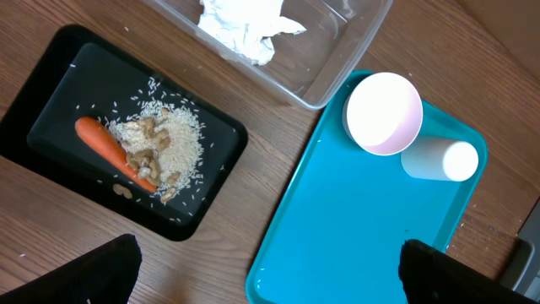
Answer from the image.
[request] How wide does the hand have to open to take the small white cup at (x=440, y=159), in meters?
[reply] Approximately 0.06 m.
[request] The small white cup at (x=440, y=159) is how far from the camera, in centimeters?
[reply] About 39 cm.
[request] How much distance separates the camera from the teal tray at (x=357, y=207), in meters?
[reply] It's roughly 0.45 m from the lens.
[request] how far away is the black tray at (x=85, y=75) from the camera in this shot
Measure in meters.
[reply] The depth is 0.37 m.
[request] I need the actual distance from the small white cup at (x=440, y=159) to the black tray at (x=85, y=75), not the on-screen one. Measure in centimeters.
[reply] Around 51 cm.
